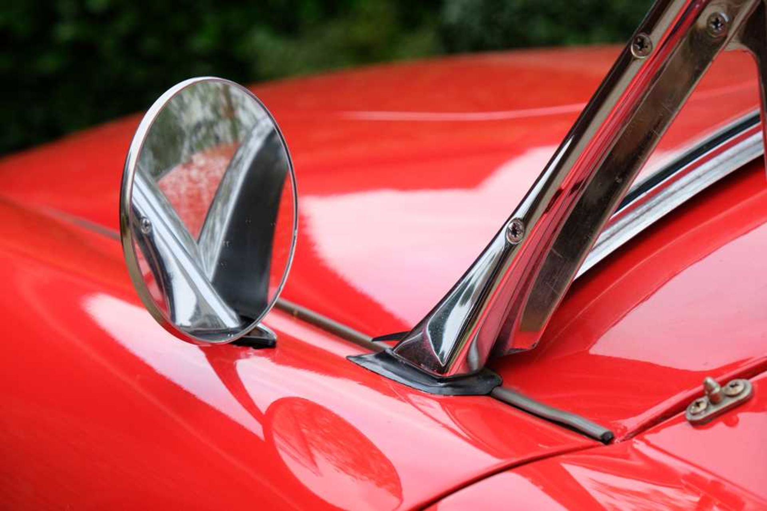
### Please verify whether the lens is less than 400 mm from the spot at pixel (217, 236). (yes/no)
no

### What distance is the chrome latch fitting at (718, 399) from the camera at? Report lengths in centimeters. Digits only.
56.7

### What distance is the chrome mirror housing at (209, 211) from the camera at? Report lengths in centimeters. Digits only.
69.5

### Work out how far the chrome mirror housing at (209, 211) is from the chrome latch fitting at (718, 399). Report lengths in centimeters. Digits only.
25.4

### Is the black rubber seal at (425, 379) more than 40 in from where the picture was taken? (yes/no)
no

